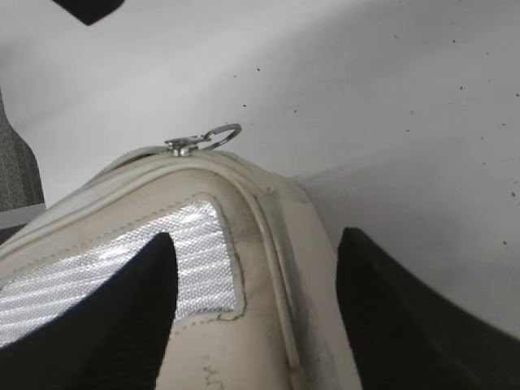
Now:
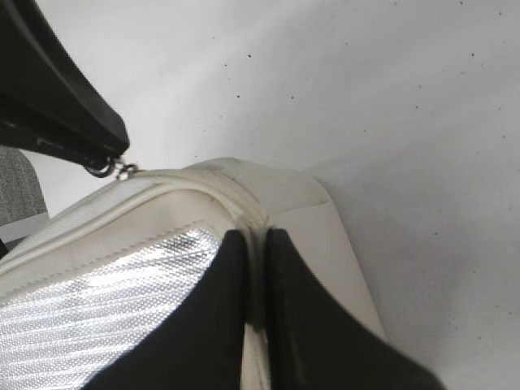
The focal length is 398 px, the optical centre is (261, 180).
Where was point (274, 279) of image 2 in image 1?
on the gripper
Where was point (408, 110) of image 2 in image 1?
[401, 131]
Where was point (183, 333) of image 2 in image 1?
on the gripper
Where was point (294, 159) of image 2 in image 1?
[292, 169]
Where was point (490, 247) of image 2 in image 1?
[469, 263]
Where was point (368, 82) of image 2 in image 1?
[366, 102]
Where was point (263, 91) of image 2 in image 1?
[268, 103]
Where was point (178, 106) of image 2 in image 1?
[184, 110]
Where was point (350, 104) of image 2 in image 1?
[348, 121]
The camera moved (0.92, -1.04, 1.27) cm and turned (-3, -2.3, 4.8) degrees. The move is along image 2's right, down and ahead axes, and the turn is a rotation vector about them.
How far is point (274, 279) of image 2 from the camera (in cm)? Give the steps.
In image 1: it moves with the camera, so can't triangulate
Depth ≈ 9.1 cm
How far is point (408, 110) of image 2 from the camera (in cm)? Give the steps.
In image 1: (401, 131)
Lens distortion: small
With the camera's turn undone = (401, 131) rotated by (3, 2.3, -4.8) degrees = (415, 96)
Disparity in y = 96 - 110 = -14 px
Pixels from centre = 96 - 180 = -84 px
Depth = (focal length · move down - pixels from centre · move ahead) / disparity = (398 · (-1.04) - (-84) · 1.27) / (-14) = (-413.92 - (-106.68)) / (-14) = -307.24 / (-14) = 21.9 cm
